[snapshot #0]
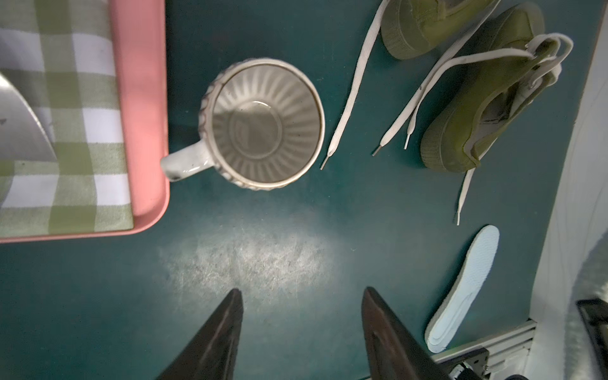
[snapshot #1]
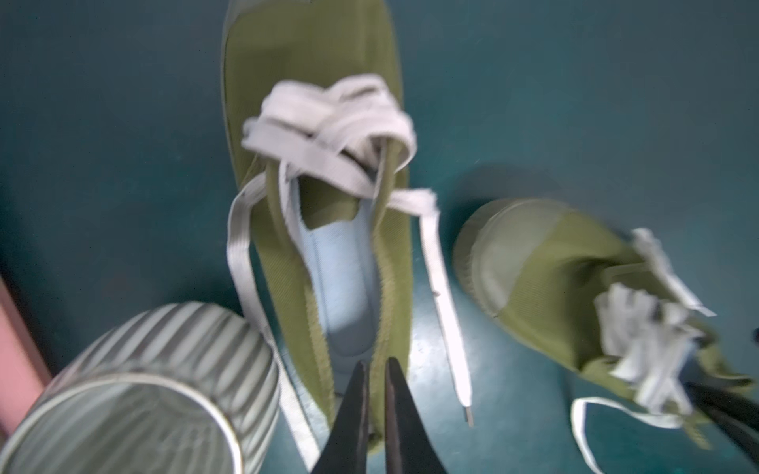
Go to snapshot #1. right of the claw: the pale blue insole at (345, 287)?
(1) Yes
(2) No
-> (2) No
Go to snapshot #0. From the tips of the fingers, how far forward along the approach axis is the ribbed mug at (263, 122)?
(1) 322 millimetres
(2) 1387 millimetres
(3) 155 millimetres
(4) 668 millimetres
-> (3) 155 millimetres
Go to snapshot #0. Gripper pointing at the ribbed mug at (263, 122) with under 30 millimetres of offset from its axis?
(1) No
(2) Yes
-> (1) No
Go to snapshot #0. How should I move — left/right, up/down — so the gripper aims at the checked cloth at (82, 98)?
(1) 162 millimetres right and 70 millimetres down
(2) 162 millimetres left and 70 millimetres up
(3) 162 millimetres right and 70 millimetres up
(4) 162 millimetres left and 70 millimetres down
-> (2) 162 millimetres left and 70 millimetres up
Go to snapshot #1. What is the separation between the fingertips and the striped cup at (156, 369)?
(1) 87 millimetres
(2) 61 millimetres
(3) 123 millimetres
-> (1) 87 millimetres
